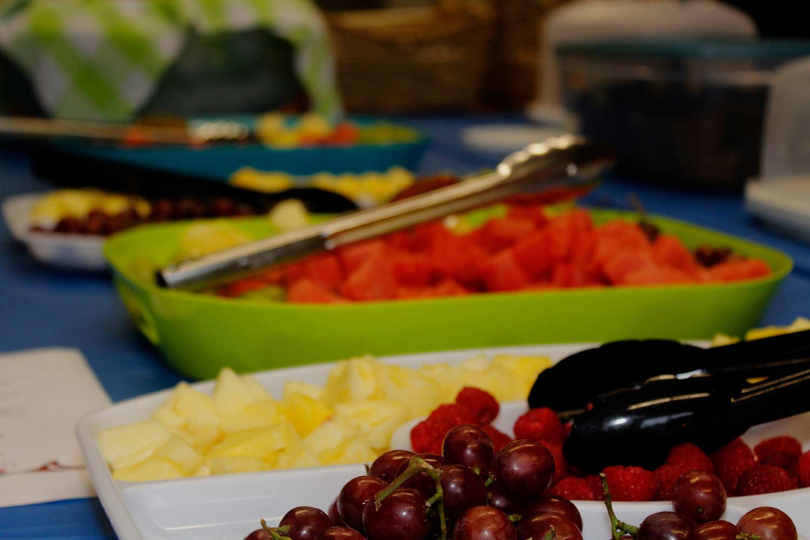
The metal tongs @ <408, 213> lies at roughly 73.9 cm from the camera.
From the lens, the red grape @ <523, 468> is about 46.5 cm away.
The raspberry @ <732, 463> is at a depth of 52.2 cm.
